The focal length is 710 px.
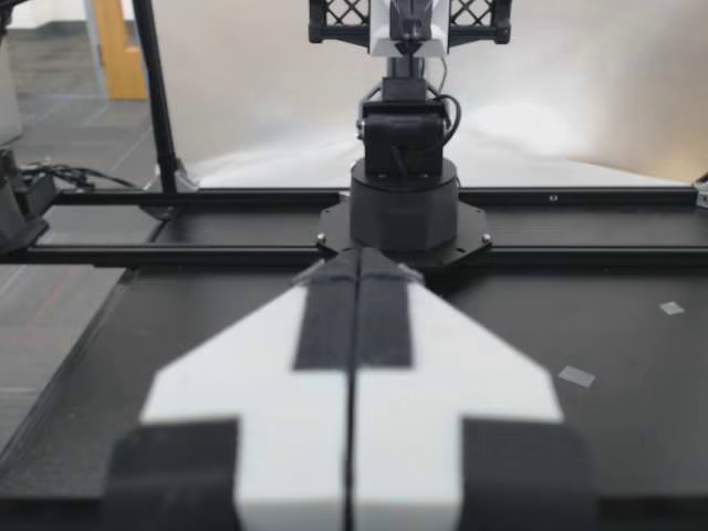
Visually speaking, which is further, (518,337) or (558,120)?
(558,120)

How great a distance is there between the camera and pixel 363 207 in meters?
0.78

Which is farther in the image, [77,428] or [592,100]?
[592,100]

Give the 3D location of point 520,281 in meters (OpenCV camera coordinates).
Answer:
(0.188, 0.006, 0.781)

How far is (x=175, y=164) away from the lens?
3.247 ft

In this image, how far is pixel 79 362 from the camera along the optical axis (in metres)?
0.67

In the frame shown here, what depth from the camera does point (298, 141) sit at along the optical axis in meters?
1.02

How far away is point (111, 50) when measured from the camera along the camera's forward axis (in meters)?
3.99

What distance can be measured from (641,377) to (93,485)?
46.5 cm

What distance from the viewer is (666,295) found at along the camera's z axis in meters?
0.75

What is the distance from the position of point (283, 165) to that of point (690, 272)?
563 mm

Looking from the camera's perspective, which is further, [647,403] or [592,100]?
[592,100]

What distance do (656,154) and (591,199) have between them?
175 mm

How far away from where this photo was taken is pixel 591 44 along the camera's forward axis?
98.2 cm

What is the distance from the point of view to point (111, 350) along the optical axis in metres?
0.69

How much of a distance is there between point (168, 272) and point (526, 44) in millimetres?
585

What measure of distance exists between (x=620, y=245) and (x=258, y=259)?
0.42 meters

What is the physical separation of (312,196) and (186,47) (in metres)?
0.26

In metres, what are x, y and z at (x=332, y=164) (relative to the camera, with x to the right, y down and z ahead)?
(-0.027, -0.164, 1.037)

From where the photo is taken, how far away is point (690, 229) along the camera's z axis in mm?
881

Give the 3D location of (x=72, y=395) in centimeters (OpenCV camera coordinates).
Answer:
(-24.7, 10.7, 62.6)
